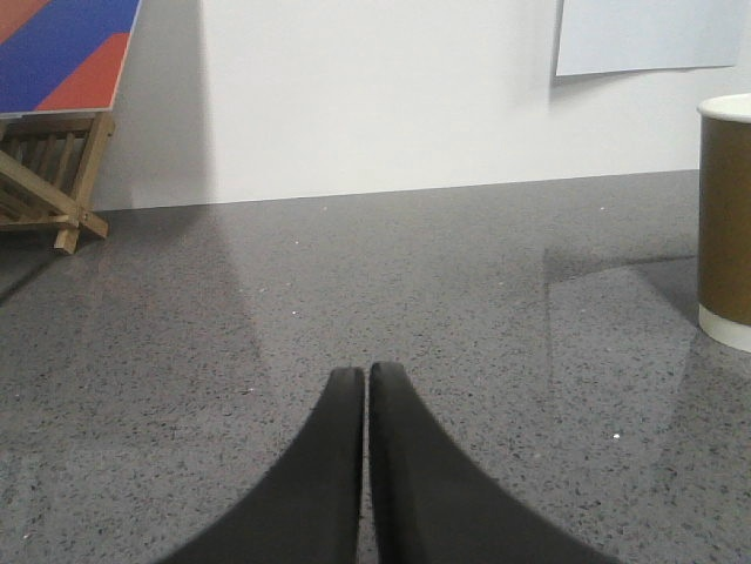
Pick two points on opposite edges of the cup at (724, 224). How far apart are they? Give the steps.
Actual size ≈ 13.9 cm
Edges: (724, 95), (724, 344)
Apparent size = 344 - 95 = 249 px
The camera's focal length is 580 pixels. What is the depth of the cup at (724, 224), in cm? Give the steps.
Depth = focal length · actual size / apparent size = 580 · 13.9 / 249 = 32.4 cm
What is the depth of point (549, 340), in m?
0.337
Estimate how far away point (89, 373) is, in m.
0.340
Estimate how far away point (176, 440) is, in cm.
27.7
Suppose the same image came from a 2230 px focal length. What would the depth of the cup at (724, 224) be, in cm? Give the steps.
Depth = focal length · actual size / apparent size = 2230 · 13.9 / 249 = 124.5 cm
